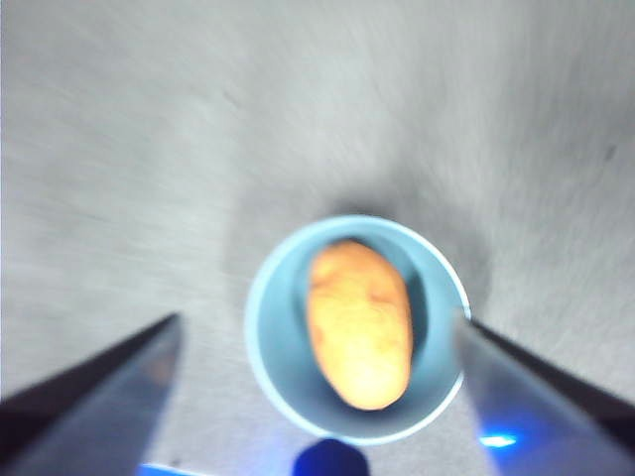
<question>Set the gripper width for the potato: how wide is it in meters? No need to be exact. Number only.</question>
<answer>0.06</answer>
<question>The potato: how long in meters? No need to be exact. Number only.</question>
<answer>0.09</answer>
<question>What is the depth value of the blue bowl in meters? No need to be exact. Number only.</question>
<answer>0.26</answer>
